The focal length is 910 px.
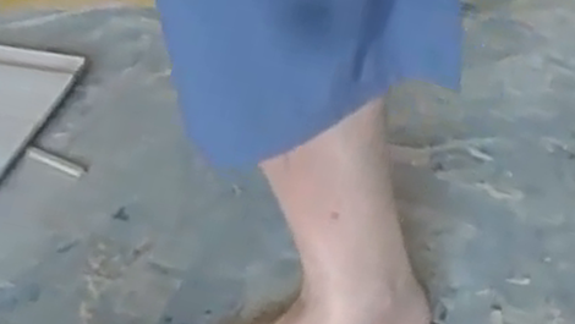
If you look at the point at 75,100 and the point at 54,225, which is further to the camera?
the point at 75,100

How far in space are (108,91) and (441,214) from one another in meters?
0.408

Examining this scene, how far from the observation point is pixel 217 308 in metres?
0.779

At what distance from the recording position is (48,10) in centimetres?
120.1

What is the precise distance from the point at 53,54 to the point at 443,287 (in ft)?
1.805

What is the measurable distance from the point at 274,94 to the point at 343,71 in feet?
0.138

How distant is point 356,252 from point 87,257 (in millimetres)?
303

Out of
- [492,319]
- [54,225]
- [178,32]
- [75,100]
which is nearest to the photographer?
[178,32]

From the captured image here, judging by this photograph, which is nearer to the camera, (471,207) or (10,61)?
(471,207)

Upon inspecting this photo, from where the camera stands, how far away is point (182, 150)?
93.6cm

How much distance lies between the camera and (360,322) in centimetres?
64.5

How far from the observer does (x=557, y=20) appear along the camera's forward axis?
1.179m

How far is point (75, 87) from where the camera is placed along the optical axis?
102.6cm

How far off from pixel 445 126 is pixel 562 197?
0.154m

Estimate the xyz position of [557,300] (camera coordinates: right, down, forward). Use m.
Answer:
(0.234, 0.120, 0.783)

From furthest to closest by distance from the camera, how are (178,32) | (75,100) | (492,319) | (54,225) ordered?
1. (75,100)
2. (54,225)
3. (492,319)
4. (178,32)

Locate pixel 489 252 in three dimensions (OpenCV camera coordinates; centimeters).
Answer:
(18.6, 8.3, 83.1)

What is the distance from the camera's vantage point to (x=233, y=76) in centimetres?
46.7

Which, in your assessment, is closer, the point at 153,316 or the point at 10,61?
the point at 153,316

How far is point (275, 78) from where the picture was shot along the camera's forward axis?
0.476 meters

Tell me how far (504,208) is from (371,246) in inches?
11.47

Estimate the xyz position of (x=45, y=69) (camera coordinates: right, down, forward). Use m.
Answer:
(-0.276, -0.107, 1.047)

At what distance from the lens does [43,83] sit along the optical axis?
101.3cm
